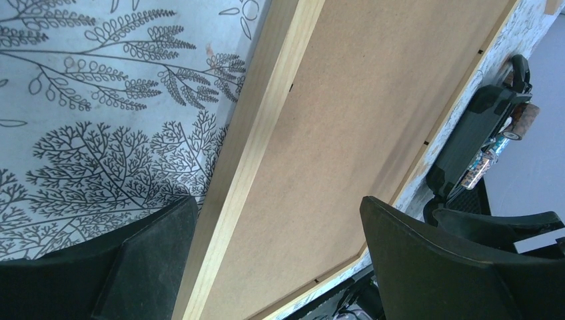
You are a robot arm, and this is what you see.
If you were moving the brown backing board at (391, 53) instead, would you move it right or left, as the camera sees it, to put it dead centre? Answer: Left
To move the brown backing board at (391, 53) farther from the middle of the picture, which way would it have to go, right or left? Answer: Right
